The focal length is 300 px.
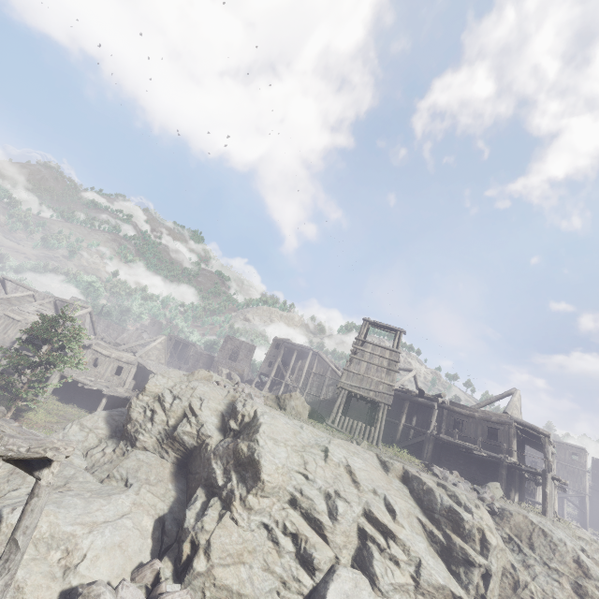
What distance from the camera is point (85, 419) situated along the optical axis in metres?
16.3

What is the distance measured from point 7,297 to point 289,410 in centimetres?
3419

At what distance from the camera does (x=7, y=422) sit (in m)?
7.76

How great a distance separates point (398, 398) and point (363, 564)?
16.8 m

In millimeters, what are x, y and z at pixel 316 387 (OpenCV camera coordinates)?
(2392, 12089, 41375)

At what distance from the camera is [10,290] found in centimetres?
4597

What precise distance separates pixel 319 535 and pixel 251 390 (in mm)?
9792

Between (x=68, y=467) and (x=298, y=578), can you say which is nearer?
(x=298, y=578)

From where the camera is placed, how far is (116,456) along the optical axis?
47.0ft

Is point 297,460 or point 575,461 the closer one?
point 297,460

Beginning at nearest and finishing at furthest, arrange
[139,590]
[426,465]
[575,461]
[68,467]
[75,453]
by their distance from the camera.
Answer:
[139,590] → [68,467] → [75,453] → [426,465] → [575,461]

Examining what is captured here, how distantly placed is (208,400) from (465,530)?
41.0 feet

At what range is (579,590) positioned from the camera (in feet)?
37.4

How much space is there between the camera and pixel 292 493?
1129 centimetres

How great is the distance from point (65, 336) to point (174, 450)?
1191 centimetres

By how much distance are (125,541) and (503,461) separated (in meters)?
21.7

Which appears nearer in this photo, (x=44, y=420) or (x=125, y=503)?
(x=125, y=503)

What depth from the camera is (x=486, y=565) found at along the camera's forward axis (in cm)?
1129

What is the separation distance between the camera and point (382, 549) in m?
10.8

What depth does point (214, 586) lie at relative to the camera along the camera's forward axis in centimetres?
901

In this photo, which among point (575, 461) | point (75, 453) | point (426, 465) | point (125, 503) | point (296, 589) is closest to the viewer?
point (296, 589)

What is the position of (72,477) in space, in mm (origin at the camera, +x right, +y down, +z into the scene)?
(-9260, 7274, 12219)

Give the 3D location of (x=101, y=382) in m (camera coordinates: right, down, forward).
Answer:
(-18.56, 7.77, 28.08)
